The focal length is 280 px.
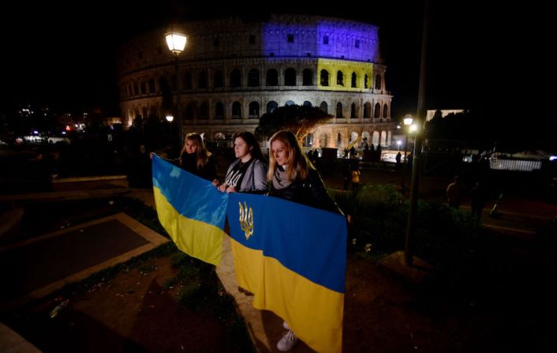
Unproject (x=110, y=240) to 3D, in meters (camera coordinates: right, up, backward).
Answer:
(-4.09, -1.55, -6.77)

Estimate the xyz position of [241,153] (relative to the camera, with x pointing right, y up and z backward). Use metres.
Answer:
(-0.53, 0.32, -3.93)

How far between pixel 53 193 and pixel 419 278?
1206 cm

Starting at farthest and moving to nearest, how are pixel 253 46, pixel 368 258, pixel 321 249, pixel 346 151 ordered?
pixel 253 46, pixel 346 151, pixel 368 258, pixel 321 249

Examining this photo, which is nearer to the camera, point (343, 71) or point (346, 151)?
point (346, 151)

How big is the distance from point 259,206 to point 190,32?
50278 mm

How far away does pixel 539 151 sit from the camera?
82.4 ft

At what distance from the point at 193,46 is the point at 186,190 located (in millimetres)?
47121

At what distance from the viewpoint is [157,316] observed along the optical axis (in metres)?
4.33

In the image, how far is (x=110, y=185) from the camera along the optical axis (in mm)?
12742

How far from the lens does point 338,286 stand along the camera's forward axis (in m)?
2.55

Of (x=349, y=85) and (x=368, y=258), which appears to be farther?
(x=349, y=85)

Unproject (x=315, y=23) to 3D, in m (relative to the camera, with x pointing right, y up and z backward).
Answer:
(5.76, 24.01, -43.72)

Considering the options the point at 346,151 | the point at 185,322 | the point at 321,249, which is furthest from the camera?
the point at 346,151

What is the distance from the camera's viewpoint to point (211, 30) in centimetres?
4406

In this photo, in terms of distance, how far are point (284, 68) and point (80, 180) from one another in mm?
36450

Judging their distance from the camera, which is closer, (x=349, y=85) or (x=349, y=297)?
(x=349, y=297)

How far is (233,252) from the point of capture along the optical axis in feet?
12.9

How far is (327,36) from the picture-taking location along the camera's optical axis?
4462 centimetres

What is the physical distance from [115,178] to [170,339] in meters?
12.6

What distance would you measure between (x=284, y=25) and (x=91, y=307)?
4671cm

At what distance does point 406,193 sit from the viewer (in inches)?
545

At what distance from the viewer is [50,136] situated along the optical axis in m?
52.0
